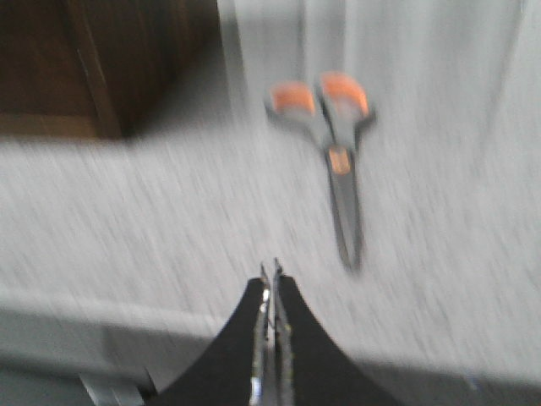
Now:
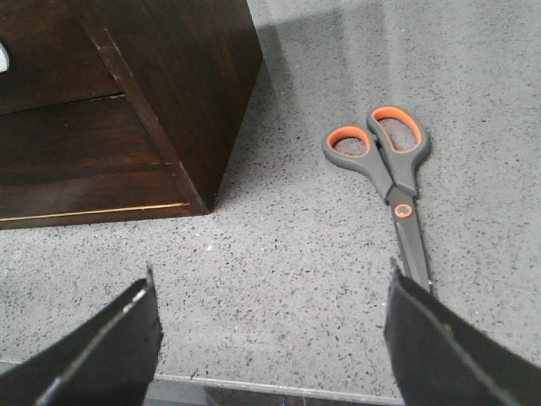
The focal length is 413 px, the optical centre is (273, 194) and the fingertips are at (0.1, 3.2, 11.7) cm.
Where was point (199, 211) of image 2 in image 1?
[109, 134]
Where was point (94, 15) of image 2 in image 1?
out of view
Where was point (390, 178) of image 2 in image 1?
[331, 137]
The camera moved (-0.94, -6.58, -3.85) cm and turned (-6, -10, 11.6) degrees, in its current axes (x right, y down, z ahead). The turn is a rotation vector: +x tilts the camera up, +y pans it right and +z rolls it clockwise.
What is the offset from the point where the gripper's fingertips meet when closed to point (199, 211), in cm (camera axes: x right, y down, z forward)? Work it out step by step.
In image 1: (109, 134)
Lens distortion: small
With the camera's turn undone = (109, 134) rotated by (6, 10, -11.6) degrees = (173, 120)
Shift in y = 120 − 211 = -91 px
Pixels from centre = 120 − 194 = -74 px
Depth = (focal length × move down − pixels from centre × move ahead) ÷ shift = (413 × (-6.58) − (-74) × (-3.85)) ÷ (-91) = (-2717.54 − 284.9) ÷ (-91) = -3002.44 ÷ (-91) = 33.0 cm
Right of the camera = (x − centre x) × depth ÷ focal length = (199 − 273) × 33.0 ÷ 413 = -5.9 cm
Down from the camera = (y − centre y) × depth ÷ focal length = (211 − 194) × 33.0 ÷ 413 = 1.4 cm
From the fingertips = (right, down, depth) − fingertips = (-5.9, 1.4, 33.0) − (0.1, 3.2, 11.7) = (-6.0, -1.8, 21.3) cm
If I closed now, would that point be between the fingertips? no
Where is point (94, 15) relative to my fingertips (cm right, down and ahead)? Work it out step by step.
In image 1: out of view, so can't triangulate
Depth ≈ 22.9 cm
Right of the camera ≈ -9.8 cm
Down from the camera ≈ -9.8 cm
From the fingertips = (right, down, depth) − fingertips = (-9.8, -9.8, 22.9) − (0.1, 3.2, 11.7) = (-9.9, -13.0, 11.2) cm
If I closed now, would that point be between the fingertips? no
